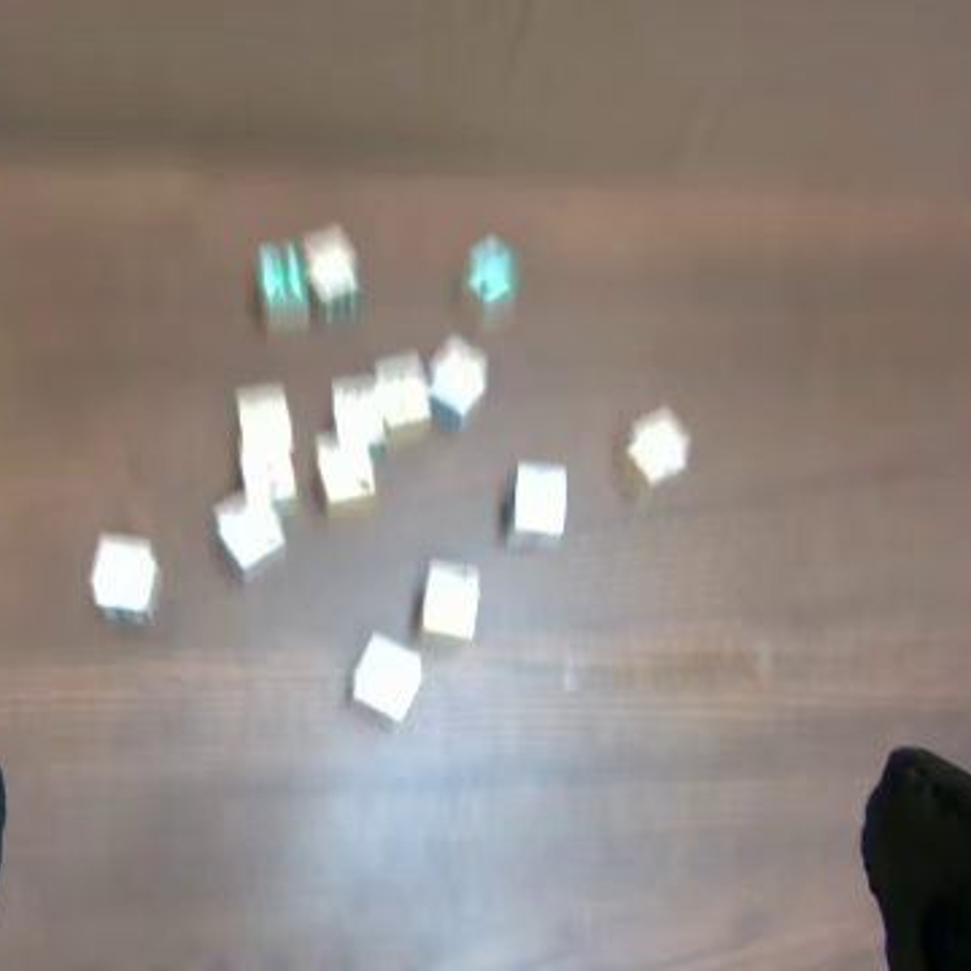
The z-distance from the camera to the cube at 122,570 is 48.7 cm.
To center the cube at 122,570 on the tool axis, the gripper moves 15.4 cm to the left and 18.4 cm down.
